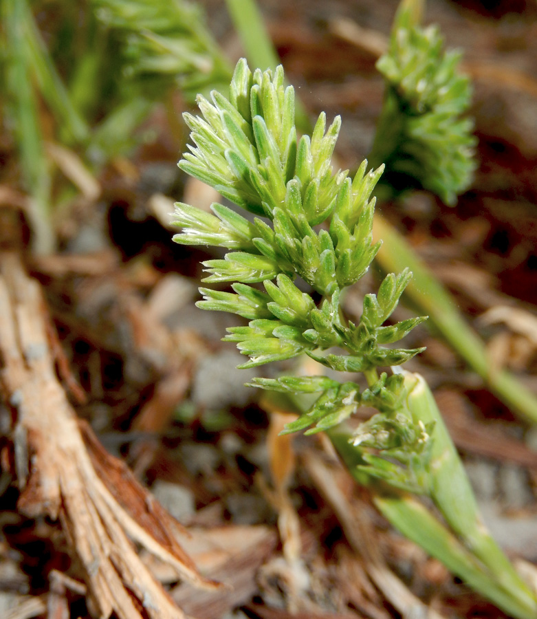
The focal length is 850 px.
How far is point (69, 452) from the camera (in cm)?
5.9
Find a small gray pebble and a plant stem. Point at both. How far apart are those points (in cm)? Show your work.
Small gray pebble: pixel (174, 499), depth ≈ 6.9 cm
Plant stem: pixel (456, 490), depth ≈ 5.5 cm
Gap across the image ≈ 2.0 cm
Depth gap = 6.9 - 5.5 = 1.4 cm
Distance = sqrt(gap across the image^2 + depth gap^2) = sqrt(2.0^2 + 1.4^2) = 2.4 cm
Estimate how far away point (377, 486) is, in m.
0.057
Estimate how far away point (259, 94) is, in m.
0.050
